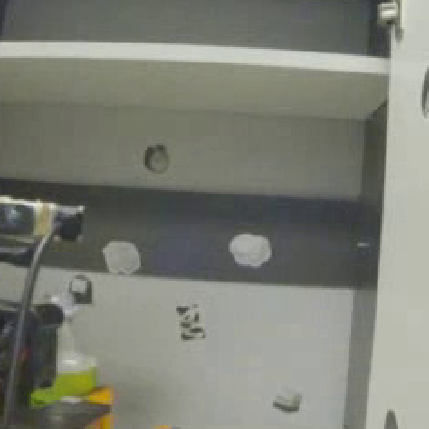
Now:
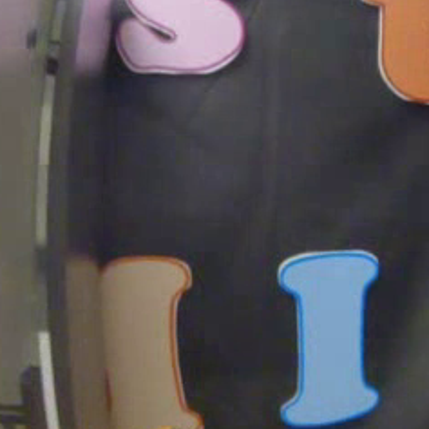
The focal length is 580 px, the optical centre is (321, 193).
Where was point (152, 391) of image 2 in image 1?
hidden
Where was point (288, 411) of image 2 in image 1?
out of view
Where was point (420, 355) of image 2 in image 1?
out of view
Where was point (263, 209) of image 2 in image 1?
out of view
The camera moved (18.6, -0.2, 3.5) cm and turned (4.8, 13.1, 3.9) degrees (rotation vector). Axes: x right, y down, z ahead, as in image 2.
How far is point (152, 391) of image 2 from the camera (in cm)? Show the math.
In image 1: hidden, so can't triangulate
Estimated depth ~ 75.7 cm
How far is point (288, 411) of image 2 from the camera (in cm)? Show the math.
In image 1: out of view, so can't triangulate
Estimated depth ~ 83.1 cm
